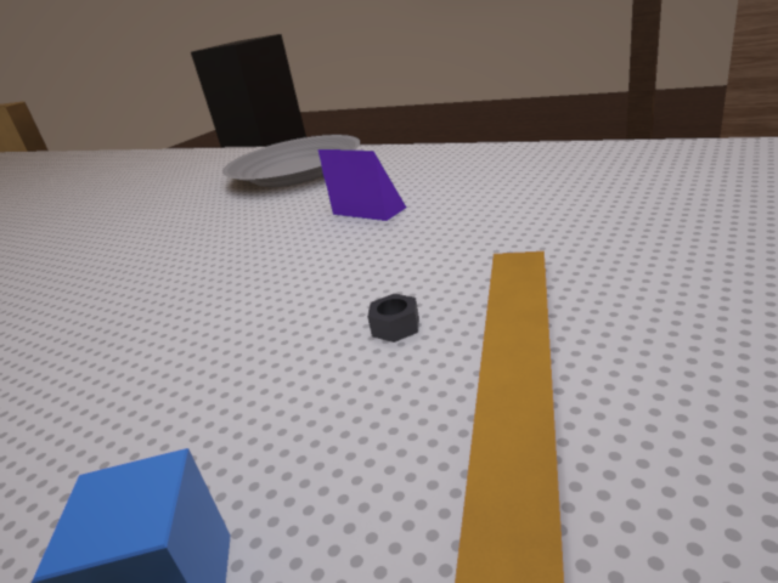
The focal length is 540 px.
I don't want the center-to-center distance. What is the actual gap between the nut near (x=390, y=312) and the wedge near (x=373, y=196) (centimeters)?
14.5
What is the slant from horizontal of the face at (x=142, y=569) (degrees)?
90
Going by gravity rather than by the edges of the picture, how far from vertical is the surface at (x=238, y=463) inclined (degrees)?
90
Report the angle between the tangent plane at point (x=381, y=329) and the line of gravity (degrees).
0
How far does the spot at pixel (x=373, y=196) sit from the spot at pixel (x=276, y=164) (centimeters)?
25.6
